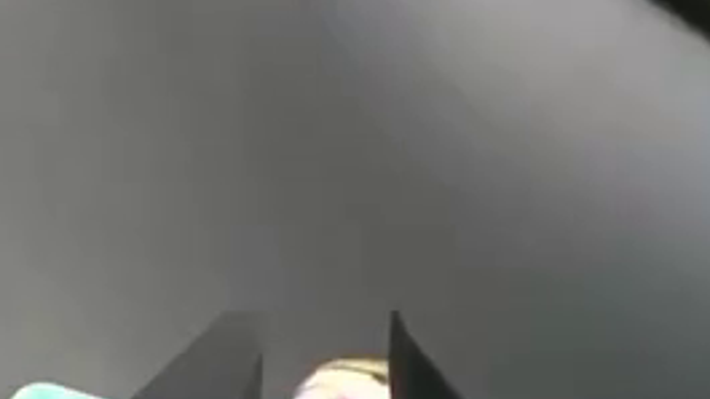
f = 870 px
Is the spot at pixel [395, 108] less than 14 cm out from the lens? No
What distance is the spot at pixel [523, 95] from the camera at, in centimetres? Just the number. 34.8
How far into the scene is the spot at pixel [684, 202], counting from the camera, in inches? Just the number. 12.8
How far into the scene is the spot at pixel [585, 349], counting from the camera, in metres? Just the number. 0.274
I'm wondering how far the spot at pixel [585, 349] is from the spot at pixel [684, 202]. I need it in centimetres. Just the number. 8.2
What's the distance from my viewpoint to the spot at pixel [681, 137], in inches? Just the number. 13.7
